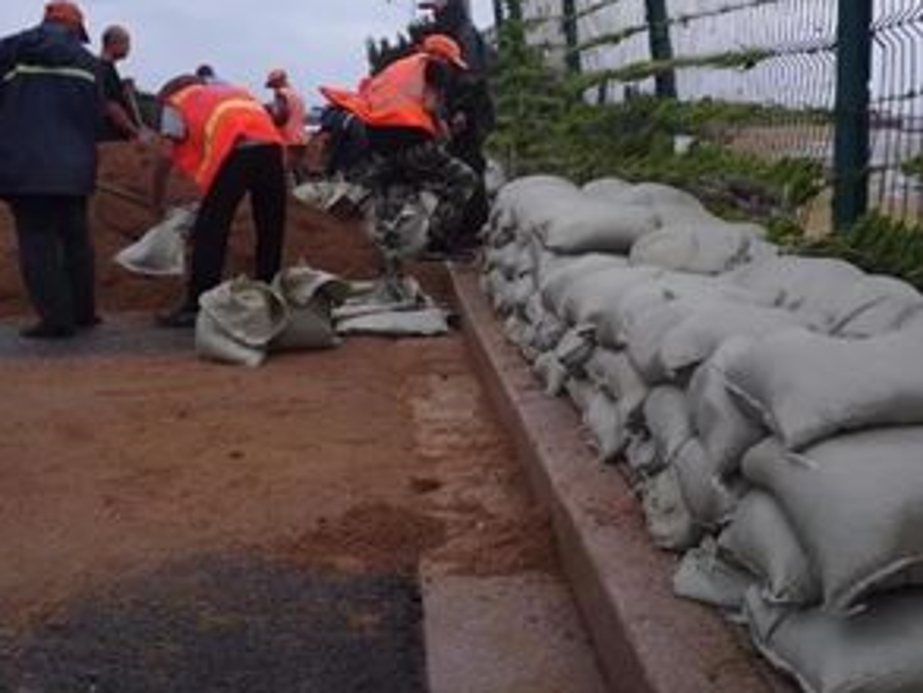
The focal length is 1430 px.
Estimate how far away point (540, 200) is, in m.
5.922
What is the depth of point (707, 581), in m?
2.424
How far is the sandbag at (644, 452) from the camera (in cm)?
315.4
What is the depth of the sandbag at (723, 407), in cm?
245.5
